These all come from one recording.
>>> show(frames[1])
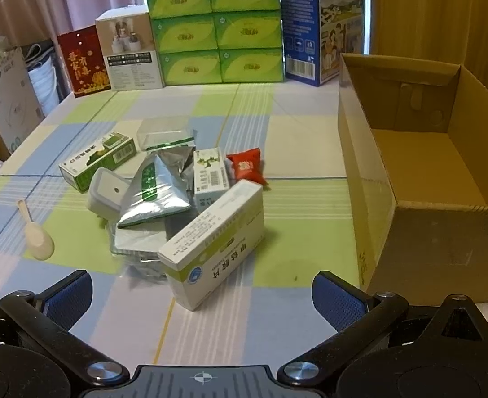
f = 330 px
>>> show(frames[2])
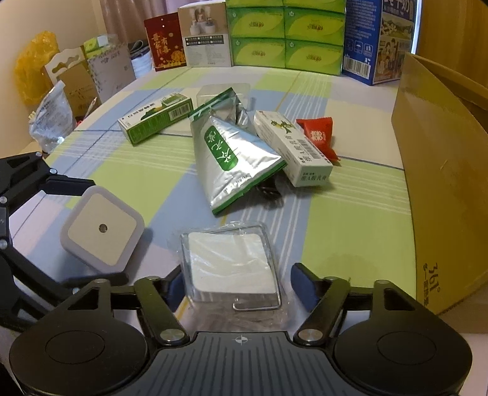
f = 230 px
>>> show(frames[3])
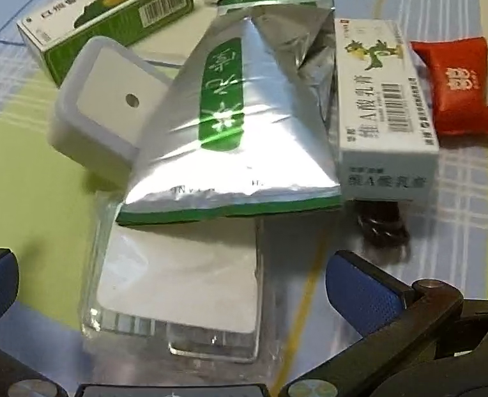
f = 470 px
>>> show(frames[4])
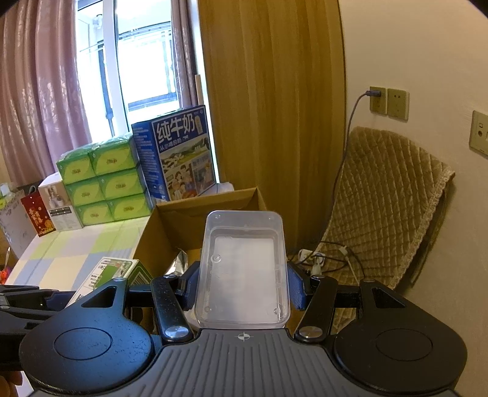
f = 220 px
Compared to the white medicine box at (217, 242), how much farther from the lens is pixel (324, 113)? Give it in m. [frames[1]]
0.284 m
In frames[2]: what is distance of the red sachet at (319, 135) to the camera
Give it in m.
0.266 m
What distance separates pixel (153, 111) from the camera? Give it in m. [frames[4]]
2.729 m
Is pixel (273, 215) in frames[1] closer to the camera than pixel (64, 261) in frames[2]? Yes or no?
No
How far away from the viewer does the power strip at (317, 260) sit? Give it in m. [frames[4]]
0.812 m
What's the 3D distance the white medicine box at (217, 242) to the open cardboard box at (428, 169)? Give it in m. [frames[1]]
0.342 m
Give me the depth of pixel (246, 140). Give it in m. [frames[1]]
0.529 m
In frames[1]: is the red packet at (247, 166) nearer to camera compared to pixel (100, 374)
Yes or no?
No
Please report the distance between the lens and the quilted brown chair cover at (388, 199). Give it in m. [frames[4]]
0.556 m
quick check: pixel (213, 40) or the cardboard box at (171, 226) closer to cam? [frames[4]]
The cardboard box at (171, 226)
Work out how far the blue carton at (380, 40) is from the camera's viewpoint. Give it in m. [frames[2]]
0.355 m
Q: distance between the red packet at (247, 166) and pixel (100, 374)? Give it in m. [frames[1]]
0.398 m
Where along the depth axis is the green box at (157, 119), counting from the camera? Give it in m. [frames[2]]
0.329 m
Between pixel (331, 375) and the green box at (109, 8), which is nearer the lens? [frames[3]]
Pixel (331, 375)
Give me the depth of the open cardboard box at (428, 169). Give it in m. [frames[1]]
0.446 m
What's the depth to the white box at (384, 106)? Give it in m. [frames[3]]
0.191 m
